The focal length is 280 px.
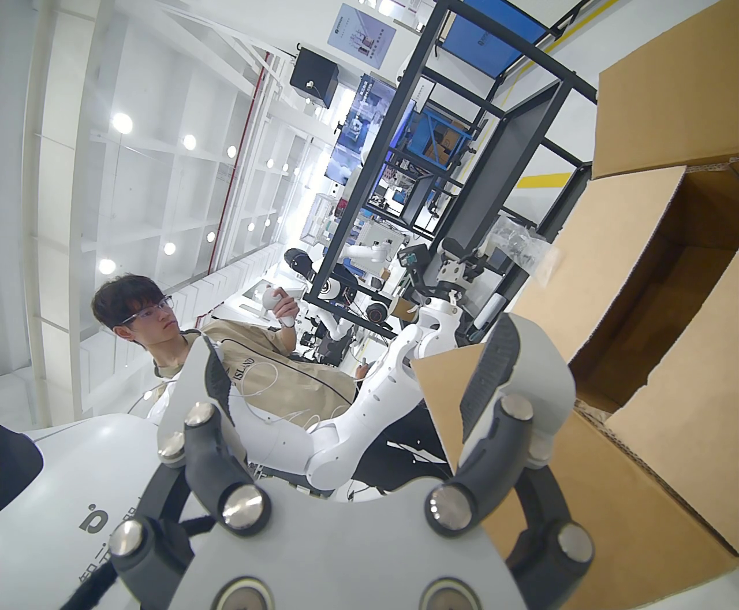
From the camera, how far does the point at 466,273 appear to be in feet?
1.686

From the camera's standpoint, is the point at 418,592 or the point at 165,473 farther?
the point at 165,473

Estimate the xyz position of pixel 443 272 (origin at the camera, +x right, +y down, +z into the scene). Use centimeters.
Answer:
(17.1, -8.1, 56.1)

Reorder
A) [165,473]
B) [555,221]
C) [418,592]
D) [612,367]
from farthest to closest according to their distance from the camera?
[555,221] → [612,367] → [165,473] → [418,592]

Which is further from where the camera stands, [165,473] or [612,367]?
[612,367]

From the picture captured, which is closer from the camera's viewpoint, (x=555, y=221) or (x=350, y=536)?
(x=350, y=536)

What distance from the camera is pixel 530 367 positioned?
8.0cm

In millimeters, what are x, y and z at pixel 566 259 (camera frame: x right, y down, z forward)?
(241, -64, 312)

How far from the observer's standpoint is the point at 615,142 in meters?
0.275

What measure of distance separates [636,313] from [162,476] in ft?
1.502

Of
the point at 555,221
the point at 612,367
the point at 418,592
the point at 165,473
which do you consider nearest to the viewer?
the point at 418,592

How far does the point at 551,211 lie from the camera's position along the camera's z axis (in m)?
1.047

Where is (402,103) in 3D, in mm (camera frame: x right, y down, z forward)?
(105, -507, 637)

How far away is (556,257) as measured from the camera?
0.322 m

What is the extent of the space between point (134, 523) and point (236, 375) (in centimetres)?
89.8

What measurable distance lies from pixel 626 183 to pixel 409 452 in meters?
1.071

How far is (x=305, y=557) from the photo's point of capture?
0.187ft

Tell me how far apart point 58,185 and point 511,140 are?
3.045 meters

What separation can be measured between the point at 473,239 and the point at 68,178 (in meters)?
2.928

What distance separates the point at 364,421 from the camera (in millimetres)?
555

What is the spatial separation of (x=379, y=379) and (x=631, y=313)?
390 millimetres

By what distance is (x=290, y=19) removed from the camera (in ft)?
8.125

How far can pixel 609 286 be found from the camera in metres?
0.242
